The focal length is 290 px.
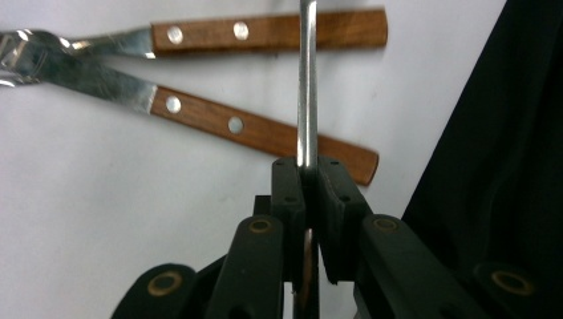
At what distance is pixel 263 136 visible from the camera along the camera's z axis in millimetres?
121

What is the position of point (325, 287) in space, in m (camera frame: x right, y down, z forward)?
(0.019, 0.054, 0.122)

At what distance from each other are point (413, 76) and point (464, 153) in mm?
49

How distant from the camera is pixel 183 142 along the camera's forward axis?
13.1 cm

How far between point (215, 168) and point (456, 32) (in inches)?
4.89

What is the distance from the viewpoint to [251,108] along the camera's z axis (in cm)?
13.1

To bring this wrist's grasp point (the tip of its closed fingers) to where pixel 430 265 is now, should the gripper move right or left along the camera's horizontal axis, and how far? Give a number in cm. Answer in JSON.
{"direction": "right", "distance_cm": 1.9}

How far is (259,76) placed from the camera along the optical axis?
0.130m

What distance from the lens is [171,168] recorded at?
0.432ft

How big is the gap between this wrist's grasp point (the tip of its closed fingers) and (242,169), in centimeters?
3.3

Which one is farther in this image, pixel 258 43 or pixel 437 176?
pixel 437 176

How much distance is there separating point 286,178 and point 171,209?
70 mm

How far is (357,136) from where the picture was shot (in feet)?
0.426

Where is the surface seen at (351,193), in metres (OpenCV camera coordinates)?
(0.019, 0.009, 0.077)

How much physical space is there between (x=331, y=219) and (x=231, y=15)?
0.339 feet

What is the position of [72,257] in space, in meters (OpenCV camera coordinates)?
(-0.098, 0.046, 0.134)

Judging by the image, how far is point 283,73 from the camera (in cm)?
13.0

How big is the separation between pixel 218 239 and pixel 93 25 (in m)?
0.113

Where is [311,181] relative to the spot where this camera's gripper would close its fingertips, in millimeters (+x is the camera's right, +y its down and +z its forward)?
(0, 0, -19)

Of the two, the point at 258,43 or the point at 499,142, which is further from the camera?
the point at 499,142

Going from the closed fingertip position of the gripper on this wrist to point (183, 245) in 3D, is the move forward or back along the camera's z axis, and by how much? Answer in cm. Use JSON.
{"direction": "forward", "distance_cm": 1.9}

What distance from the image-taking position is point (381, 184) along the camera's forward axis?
0.130 m

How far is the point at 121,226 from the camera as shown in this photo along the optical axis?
133 millimetres

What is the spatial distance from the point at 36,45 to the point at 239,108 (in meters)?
0.094
